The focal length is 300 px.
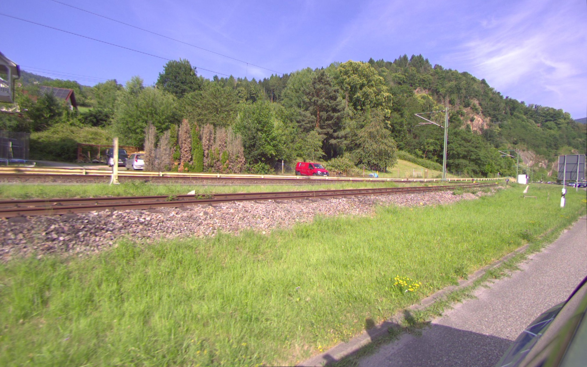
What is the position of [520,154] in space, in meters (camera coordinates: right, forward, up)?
(51.11, 67.07, 5.45)

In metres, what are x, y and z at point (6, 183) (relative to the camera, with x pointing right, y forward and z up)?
(-8.11, 8.70, -0.09)

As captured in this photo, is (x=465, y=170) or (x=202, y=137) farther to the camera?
(x=465, y=170)

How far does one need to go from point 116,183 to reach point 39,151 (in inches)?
1324

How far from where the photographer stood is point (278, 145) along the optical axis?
29018 mm

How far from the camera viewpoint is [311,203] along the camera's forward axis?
8559mm

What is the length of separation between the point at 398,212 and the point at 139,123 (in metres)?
35.0

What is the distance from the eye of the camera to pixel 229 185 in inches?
557

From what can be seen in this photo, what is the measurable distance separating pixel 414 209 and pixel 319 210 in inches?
158

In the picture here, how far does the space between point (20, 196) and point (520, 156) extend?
83.1 meters

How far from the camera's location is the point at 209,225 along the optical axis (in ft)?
19.8

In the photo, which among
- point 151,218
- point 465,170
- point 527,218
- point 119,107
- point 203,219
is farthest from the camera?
point 465,170

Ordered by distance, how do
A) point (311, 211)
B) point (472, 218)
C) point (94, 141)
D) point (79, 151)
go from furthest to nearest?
point (94, 141) > point (79, 151) > point (472, 218) > point (311, 211)

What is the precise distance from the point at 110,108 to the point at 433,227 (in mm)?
50312

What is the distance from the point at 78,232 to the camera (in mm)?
4680

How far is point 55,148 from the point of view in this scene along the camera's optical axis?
3522 cm

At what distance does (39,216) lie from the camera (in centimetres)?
496

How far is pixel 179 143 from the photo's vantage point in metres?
23.4

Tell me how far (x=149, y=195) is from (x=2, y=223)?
460 cm

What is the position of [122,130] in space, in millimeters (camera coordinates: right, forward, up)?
(-20972, 38087, 5982)

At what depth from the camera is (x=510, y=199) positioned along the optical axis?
762 inches

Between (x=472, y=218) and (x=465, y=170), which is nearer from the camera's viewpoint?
(x=472, y=218)
